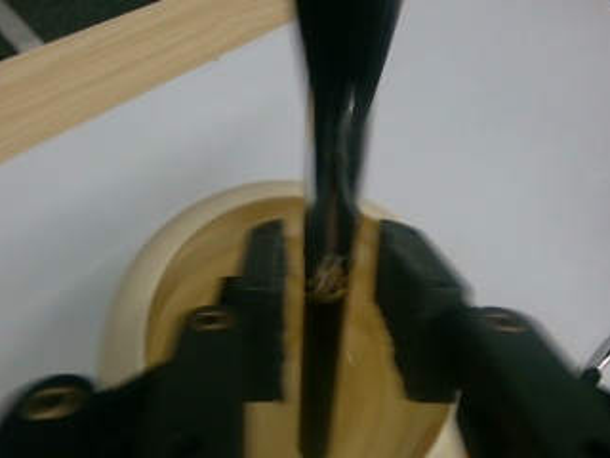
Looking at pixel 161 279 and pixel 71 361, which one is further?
pixel 71 361

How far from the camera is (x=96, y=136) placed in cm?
23.6

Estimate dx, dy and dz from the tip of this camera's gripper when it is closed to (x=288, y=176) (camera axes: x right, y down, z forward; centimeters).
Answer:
(-1.7, -3.9, 13.6)

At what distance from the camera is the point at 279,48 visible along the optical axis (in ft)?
0.992

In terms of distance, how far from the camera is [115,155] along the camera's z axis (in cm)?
23.3

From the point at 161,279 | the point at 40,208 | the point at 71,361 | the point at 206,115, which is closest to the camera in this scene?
the point at 161,279

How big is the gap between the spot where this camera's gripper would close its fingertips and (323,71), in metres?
0.052

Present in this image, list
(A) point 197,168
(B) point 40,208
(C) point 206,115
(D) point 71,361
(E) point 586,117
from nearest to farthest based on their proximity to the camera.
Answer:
1. (D) point 71,361
2. (B) point 40,208
3. (A) point 197,168
4. (C) point 206,115
5. (E) point 586,117

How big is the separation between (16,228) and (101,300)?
59mm

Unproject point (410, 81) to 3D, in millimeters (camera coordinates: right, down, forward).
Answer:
(79, -111, 312)

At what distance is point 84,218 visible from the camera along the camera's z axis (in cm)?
21.1

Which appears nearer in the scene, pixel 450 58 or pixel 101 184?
pixel 101 184

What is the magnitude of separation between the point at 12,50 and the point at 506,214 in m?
1.300

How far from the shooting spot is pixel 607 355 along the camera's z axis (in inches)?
9.13

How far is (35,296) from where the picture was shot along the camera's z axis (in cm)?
18.8

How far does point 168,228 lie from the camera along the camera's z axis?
11.2cm

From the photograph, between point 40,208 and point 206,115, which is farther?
point 206,115

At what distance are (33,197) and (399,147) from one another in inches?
8.59

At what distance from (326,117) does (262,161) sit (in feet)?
0.570

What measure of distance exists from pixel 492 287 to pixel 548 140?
142mm

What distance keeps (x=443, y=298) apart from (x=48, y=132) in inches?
10.58

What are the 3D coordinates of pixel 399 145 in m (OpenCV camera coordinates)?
(0.063, -0.055, 0.278)

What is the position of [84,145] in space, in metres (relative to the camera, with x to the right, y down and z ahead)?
(-0.125, -0.047, 0.231)

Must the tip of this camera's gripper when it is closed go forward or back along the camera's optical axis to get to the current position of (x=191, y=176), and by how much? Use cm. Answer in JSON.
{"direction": "forward", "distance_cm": 12.2}

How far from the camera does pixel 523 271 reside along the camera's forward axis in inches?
9.78

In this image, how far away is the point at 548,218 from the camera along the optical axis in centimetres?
27.3

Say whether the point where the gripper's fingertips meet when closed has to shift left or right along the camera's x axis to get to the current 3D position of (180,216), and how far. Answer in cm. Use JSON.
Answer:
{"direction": "left", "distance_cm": 4.2}
